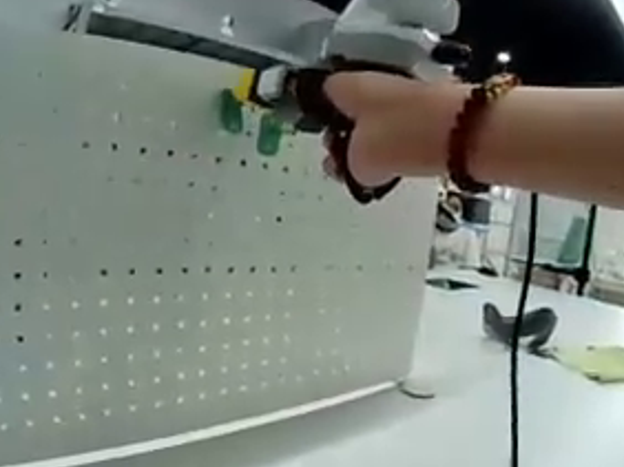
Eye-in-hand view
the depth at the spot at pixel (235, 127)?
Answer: Approximately 17 in
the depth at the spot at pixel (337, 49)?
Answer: Approximately 12 in
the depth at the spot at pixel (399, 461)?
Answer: Approximately 17 in
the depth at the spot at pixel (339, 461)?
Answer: Approximately 17 in
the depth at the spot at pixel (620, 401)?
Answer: Approximately 24 in
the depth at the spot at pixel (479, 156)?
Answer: Approximately 9 in
